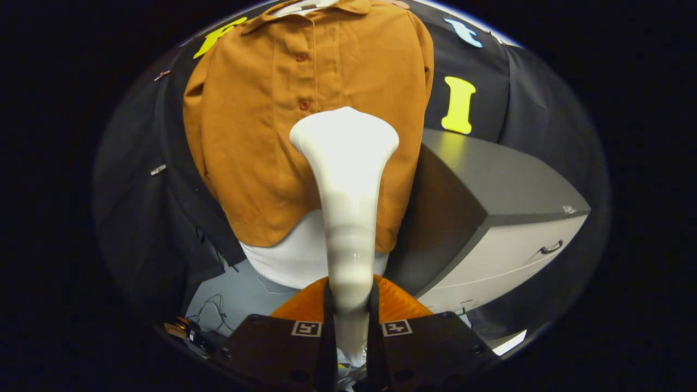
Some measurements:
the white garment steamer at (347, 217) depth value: 0.112 m
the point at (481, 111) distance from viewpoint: 0.549 m
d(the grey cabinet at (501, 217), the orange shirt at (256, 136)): 0.304 m
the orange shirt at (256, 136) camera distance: 0.216 m
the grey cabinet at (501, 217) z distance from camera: 0.099 m
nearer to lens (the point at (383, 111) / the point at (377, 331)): the point at (377, 331)
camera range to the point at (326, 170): 0.116 m
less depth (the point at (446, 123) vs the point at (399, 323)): the point at (399, 323)
